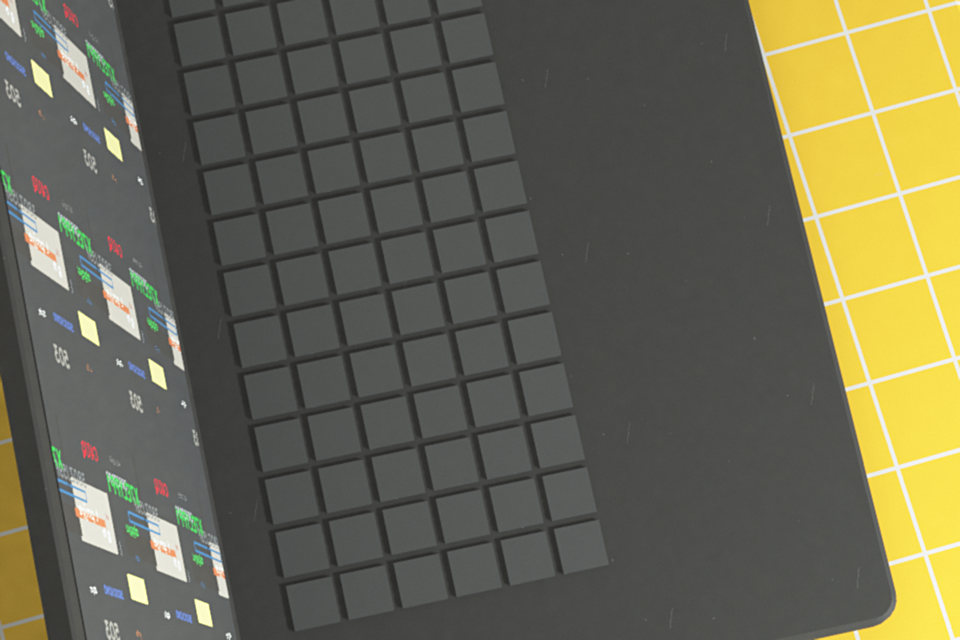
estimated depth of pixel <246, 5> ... 101 cm
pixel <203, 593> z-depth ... 91 cm
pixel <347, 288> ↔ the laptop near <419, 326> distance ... 3 cm
